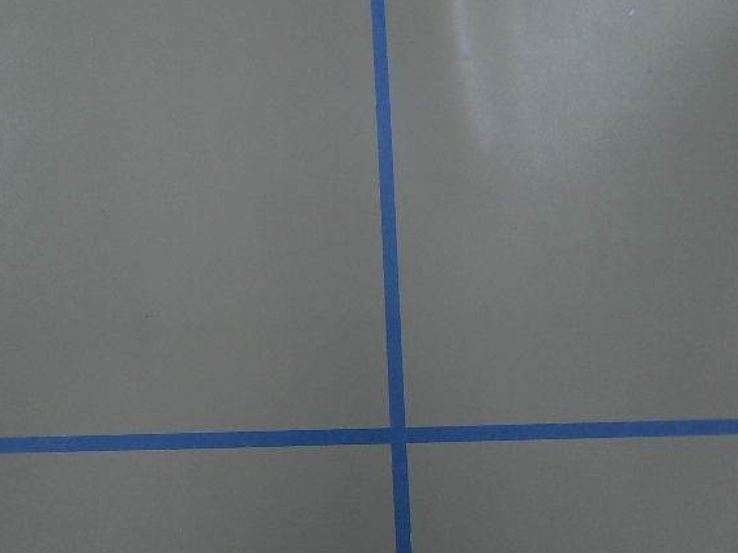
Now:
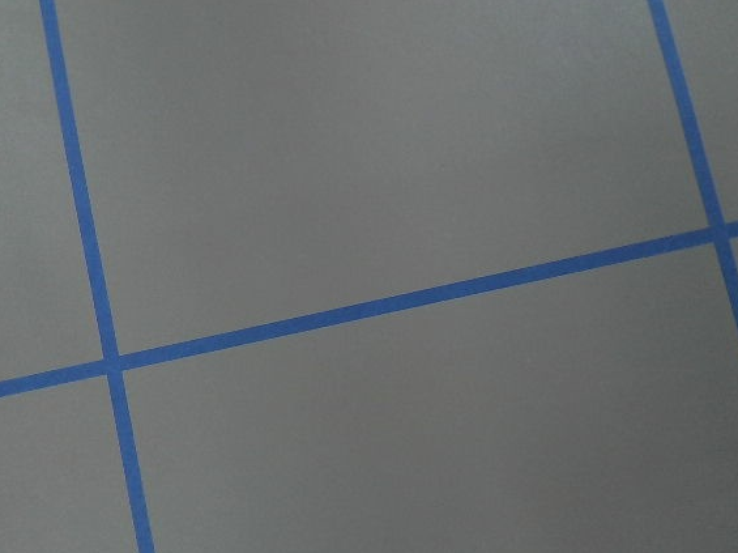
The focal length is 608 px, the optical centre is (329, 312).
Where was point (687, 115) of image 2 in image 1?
[395, 313]
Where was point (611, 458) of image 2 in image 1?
out of view
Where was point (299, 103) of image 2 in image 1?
[32, 230]
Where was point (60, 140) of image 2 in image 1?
out of view
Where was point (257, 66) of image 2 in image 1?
[4, 187]
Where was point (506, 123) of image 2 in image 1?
[221, 287]
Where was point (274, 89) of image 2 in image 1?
[13, 212]
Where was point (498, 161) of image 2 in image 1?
[204, 322]
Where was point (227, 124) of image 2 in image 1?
out of view
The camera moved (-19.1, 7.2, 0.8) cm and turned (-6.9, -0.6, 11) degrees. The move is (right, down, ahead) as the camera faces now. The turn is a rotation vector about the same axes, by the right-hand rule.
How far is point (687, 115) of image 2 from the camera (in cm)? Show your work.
Match in image 1: (395, 313)
Lens distortion: small
With the camera's turn undone = (395, 313) rotated by (6.9, 0.6, -11) degrees = (394, 226)
Shift in x = 394 - 687 = -293 px
Pixels from centre = 394 - 329 = 65 px
Depth = (focal length * move right - pixels from centre * move ahead) / shift = (608 * (-19.1) - 65 * 0.8) / (-293) = (-11612.8 - 52) / (-293) = -11664.8 / (-293) = 39.8 cm
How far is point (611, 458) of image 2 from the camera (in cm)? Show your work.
Match in image 1: out of view, so can't triangulate
Depth ≈ 38.2 cm
